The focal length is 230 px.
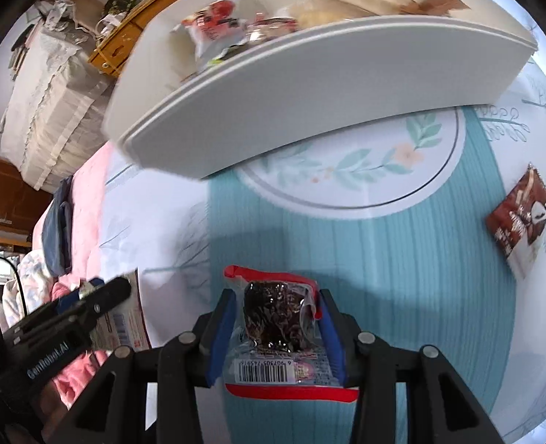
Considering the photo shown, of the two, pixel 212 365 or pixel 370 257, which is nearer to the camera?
pixel 212 365

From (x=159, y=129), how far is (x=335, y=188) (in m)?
0.115

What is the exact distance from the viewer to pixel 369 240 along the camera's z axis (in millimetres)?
132

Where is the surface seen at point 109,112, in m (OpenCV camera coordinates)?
(-0.121, -0.084, 0.120)

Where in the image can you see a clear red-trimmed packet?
[275,336]

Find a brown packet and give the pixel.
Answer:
[517, 222]

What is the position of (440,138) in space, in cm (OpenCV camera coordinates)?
(12.3, -6.4, 12.3)

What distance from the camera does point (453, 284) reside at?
106 millimetres

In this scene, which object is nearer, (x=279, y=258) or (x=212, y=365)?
(x=212, y=365)

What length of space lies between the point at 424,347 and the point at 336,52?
0.125 meters

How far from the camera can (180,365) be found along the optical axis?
5.8 centimetres

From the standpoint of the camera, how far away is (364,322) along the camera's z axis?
124 mm

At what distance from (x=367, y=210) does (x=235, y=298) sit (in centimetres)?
9.7

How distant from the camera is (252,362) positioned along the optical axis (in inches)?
3.55

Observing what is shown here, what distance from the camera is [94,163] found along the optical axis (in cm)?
57.4

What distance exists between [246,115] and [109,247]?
24.9 cm

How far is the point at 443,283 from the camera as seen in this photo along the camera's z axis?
0.109 meters

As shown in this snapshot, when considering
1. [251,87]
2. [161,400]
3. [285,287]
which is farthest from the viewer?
[285,287]

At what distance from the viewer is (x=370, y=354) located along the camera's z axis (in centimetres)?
6.2
